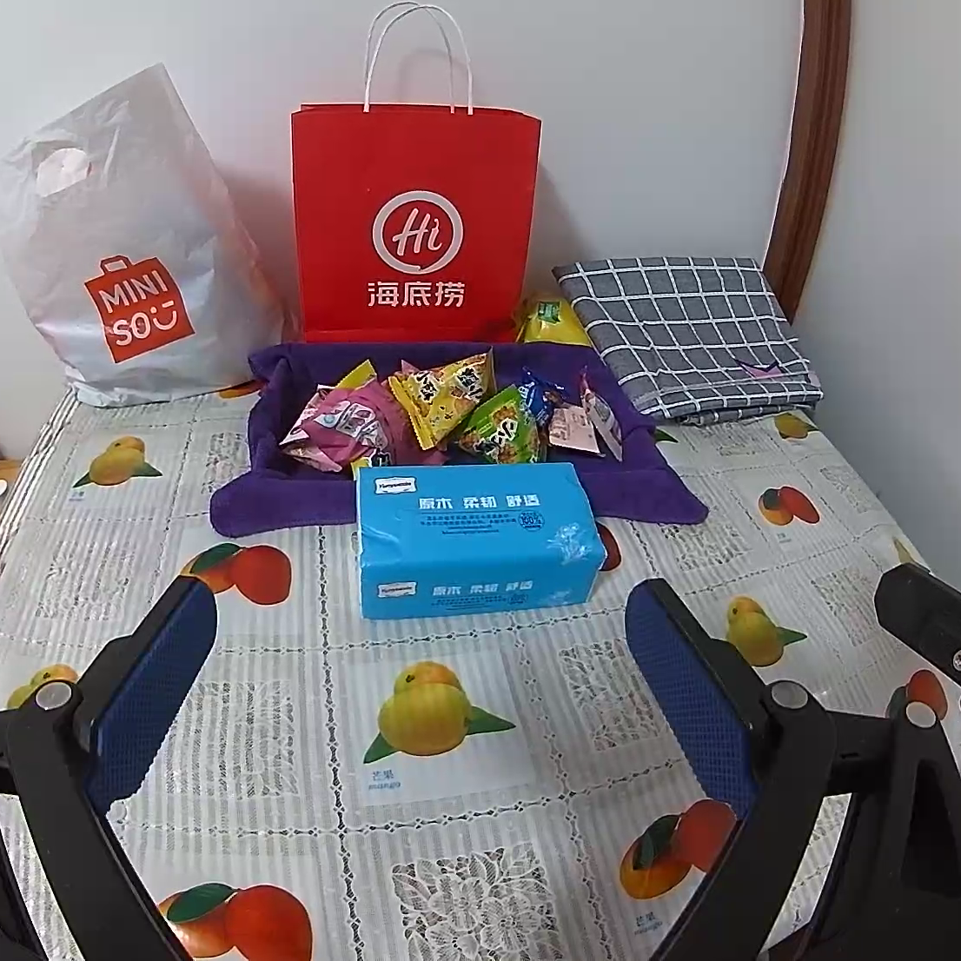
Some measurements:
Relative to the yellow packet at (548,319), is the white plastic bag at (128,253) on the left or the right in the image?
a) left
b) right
a
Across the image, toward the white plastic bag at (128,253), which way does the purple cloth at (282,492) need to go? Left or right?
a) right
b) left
b
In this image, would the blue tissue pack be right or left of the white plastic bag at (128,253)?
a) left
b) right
b
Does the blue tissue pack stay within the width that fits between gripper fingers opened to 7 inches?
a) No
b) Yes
b
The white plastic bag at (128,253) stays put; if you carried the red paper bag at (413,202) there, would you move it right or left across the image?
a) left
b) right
a
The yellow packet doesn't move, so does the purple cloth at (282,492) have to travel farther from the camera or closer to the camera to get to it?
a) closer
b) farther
b
